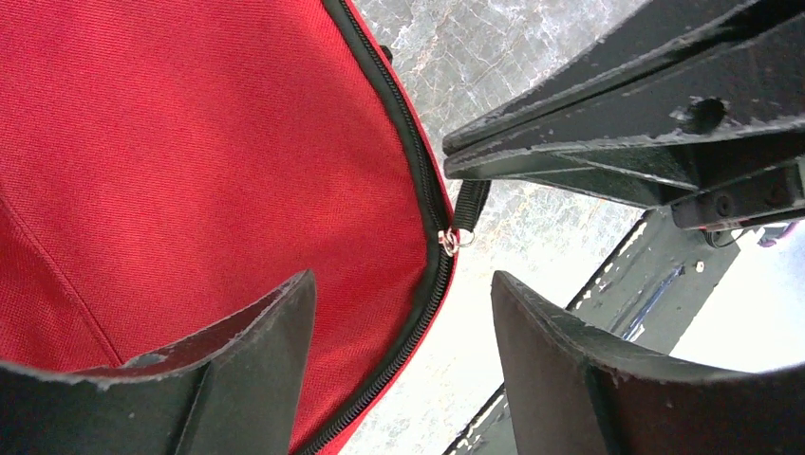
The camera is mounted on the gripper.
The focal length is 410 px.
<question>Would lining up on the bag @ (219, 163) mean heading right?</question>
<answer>No</answer>
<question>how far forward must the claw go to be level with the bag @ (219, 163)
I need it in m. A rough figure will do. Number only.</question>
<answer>0.06</answer>
